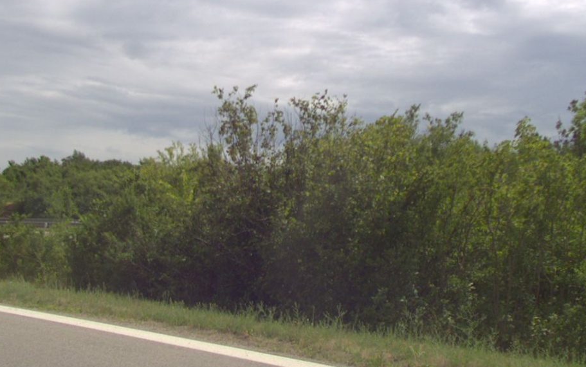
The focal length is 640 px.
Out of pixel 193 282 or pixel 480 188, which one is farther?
pixel 193 282

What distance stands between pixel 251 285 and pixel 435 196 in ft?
14.3

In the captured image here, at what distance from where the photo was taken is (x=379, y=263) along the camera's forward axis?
1188cm

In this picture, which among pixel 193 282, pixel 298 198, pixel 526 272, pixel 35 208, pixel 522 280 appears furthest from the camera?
pixel 35 208

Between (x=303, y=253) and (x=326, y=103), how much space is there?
11.4ft

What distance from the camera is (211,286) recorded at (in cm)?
1455

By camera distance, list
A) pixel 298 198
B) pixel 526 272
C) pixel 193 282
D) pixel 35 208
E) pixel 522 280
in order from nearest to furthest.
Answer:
pixel 522 280
pixel 526 272
pixel 298 198
pixel 193 282
pixel 35 208

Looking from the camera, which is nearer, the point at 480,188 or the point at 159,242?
the point at 480,188

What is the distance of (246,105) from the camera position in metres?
14.9

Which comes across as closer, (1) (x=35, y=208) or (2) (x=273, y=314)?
(2) (x=273, y=314)

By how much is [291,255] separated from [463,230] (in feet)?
10.9

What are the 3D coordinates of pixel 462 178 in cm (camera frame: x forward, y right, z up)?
(1112, 282, 8)

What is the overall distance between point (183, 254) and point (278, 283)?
3.15 metres

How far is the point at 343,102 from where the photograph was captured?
13400 millimetres

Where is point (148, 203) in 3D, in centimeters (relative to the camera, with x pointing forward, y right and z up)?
(1855, -425, -56)

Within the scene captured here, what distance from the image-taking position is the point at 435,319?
1178 cm

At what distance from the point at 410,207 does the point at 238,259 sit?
140 inches

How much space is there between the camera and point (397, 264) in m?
12.2

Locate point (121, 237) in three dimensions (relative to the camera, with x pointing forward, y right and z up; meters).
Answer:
(16.21, -4.43, -1.35)

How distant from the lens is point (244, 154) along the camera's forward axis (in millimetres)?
14808

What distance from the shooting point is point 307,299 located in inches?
514

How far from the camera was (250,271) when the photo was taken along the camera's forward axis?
13.7m

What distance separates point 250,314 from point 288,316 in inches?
35.1
